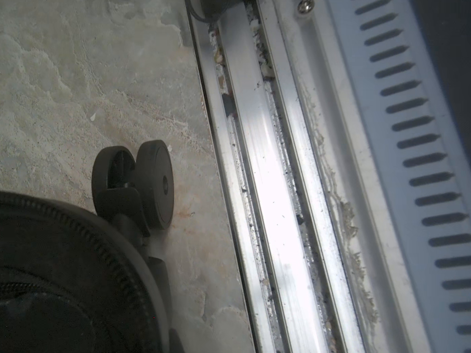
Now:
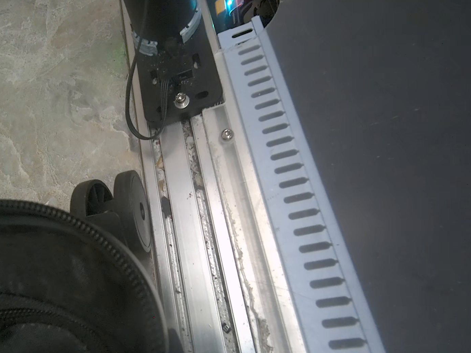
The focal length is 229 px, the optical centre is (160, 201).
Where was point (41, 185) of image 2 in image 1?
[86, 97]
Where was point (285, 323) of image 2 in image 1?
[370, 205]
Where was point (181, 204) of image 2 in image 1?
[246, 98]
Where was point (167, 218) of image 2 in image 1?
[229, 117]
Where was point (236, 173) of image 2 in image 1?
[314, 53]
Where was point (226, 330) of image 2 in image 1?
[300, 221]
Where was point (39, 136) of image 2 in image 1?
[77, 45]
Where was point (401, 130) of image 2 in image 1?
out of view
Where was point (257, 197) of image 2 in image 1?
[341, 77]
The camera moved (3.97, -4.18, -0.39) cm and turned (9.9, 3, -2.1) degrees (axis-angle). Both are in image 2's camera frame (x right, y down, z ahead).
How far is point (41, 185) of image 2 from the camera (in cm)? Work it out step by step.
In image 1: (86, 97)
Lens distortion: small, but non-square pixels can throw off triangulation
Depth by eye ≈ 22.7 cm
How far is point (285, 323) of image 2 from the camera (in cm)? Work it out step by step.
In image 1: (370, 205)
Lens distortion: small, but non-square pixels can throw off triangulation
Depth by eye ≈ 14.5 cm
